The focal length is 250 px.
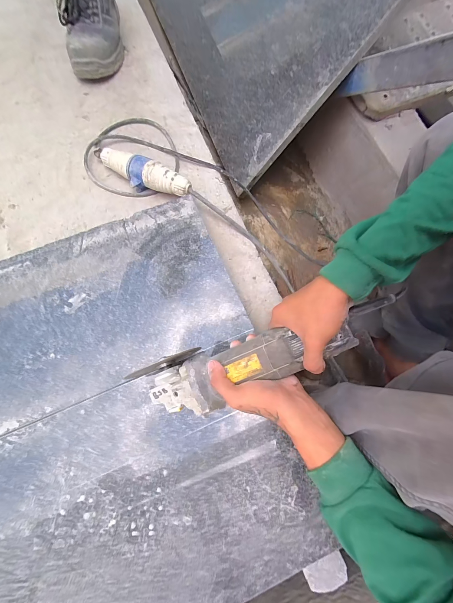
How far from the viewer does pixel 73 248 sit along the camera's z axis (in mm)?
451

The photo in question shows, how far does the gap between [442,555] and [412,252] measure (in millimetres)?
271

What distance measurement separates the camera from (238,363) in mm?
306

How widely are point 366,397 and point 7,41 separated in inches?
42.99

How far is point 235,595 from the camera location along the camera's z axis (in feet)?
1.082

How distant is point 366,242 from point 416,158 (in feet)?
0.730

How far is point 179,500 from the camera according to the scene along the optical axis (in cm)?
35.6

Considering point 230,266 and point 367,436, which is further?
point 230,266

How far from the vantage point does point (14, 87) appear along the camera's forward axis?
60.1 cm

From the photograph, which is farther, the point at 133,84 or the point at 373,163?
the point at 133,84

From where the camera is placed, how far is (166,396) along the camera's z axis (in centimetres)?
32.2

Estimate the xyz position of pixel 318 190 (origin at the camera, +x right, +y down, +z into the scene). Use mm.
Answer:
(259, -311, 713)

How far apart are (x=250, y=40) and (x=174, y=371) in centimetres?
77.7

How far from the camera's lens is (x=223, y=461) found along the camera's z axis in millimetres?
368

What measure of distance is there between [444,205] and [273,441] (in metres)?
0.353

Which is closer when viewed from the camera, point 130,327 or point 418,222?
point 418,222

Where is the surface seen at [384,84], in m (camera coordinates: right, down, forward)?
(0.264, -0.364, 0.425)

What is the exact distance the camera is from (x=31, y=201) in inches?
20.41

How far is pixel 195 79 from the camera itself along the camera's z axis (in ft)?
2.528

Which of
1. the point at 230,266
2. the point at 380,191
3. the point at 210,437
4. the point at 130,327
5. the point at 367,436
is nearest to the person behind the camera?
the point at 367,436

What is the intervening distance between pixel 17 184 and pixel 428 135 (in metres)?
0.733

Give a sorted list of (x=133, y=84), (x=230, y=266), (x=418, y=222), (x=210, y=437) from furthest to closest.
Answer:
(x=133, y=84) → (x=230, y=266) → (x=210, y=437) → (x=418, y=222)

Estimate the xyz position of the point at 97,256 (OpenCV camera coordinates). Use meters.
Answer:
(-0.226, -0.080, 0.447)
